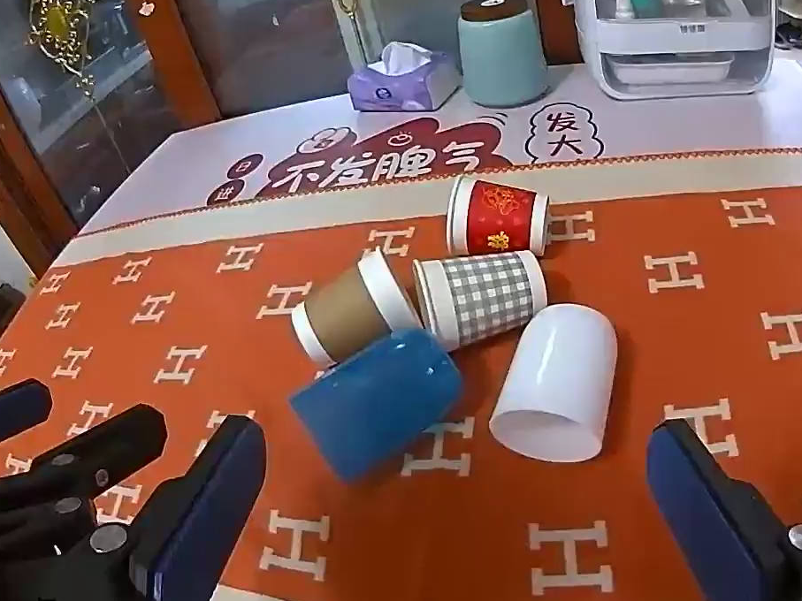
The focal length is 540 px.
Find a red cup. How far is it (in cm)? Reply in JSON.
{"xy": [488, 218], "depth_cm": 45.0}
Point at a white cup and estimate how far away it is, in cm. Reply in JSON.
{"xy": [553, 406], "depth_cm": 30.1}
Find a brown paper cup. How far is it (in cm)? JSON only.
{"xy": [361, 306], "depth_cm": 39.6}
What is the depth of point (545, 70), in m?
0.709
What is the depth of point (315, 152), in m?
0.733
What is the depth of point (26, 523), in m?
0.085
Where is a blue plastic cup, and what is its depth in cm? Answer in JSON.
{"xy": [400, 386], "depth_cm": 34.4}
